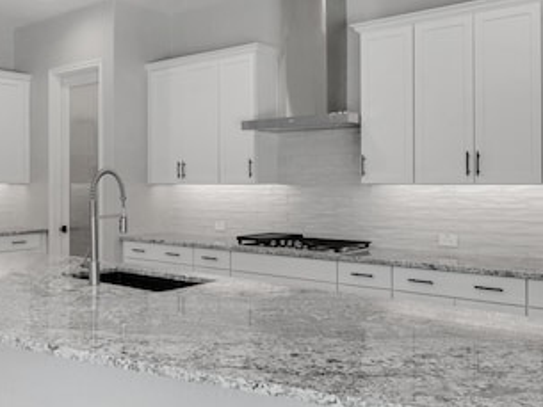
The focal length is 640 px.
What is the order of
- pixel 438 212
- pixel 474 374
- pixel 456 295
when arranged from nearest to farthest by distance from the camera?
1. pixel 474 374
2. pixel 456 295
3. pixel 438 212

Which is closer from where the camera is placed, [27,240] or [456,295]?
[456,295]

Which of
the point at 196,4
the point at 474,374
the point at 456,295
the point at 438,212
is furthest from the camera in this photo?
the point at 196,4

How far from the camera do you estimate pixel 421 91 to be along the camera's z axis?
3.99 m

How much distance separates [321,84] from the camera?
4456 mm

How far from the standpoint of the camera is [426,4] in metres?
4.28

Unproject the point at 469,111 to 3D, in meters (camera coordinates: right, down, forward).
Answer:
(1.14, -0.54, 3.82)

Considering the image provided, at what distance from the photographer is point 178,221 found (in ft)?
18.1

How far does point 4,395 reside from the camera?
226 cm

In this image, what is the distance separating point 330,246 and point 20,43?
385 centimetres

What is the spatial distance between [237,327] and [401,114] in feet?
8.46

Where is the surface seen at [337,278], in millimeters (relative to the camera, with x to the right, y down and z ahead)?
(393, 453, 3972)

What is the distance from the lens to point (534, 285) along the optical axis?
131 inches

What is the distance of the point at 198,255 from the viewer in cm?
466

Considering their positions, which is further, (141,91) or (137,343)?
(141,91)

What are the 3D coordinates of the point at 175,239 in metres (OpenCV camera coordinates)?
(-0.76, 0.28, 4.98)

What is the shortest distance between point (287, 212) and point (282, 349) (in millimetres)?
3351

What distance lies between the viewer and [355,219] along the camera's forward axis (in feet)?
15.1

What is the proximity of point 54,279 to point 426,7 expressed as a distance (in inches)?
118

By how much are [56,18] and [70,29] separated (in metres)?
0.27

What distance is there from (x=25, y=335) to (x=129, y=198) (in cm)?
359

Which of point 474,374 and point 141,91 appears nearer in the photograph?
point 474,374

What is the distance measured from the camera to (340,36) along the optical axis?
457 centimetres
